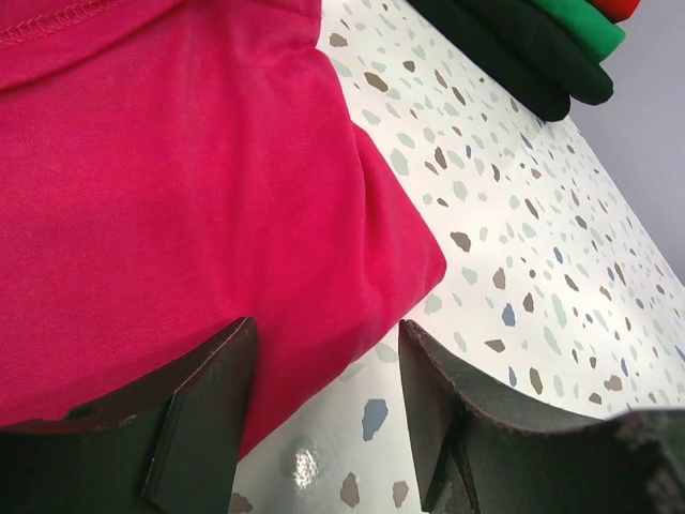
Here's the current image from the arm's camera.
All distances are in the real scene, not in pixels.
How far are pixel <21, 61> and pixel <119, 300> from each other?
approx. 89 mm
Quick check: how far is pixel <356, 49> from pixel <651, 299>?
approx. 407 mm
Find the distance between pixel <356, 49> and the camera.
approx. 297 mm
Which of the two, pixel <536, 286> or pixel <651, 299>, is further from the camera?
pixel <651, 299>
Say which is nearer to the lens: pixel <119, 300> or pixel <481, 156>.
pixel <119, 300>
Depth of pixel <334, 345> from the viewer?
approx. 157 mm
